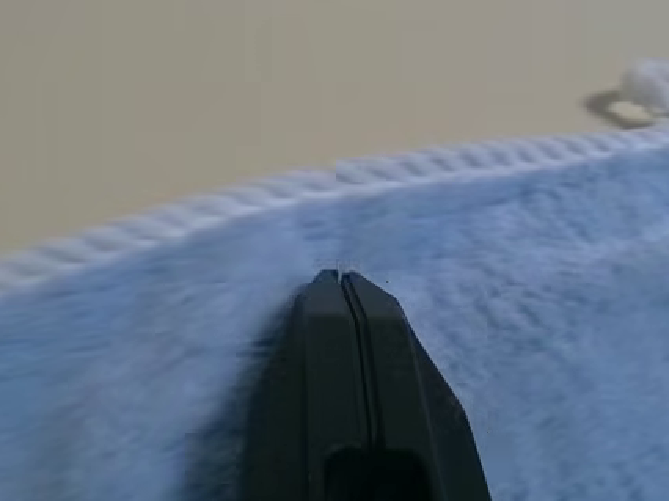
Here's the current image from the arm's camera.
estimated depth of point (346, 267) - 0.12 m
distance to point (255, 38) minus distance to point (663, 225) - 0.04 m
greater camera distance (point (14, 77), point (58, 352)) - point (14, 77)
point (668, 467) distance from viewpoint - 0.12 m
point (654, 51) depth estimate - 0.19 m
